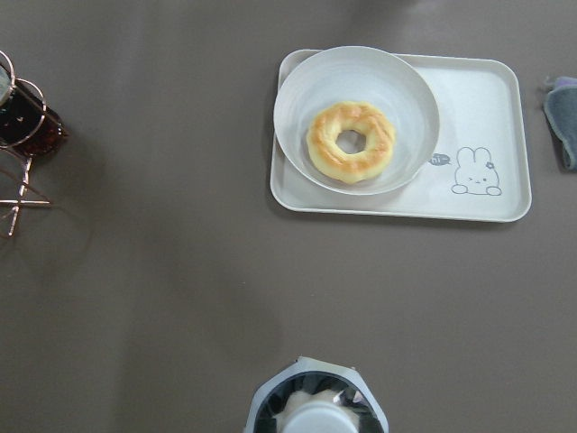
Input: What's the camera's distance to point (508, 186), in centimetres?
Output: 50.6 cm
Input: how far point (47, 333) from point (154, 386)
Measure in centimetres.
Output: 13.1 cm
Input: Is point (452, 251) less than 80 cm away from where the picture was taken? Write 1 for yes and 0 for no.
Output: 1
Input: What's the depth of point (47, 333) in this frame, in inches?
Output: 17.7 in
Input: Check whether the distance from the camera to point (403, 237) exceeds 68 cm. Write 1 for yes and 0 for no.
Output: 0
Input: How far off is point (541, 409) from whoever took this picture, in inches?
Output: 17.1 in
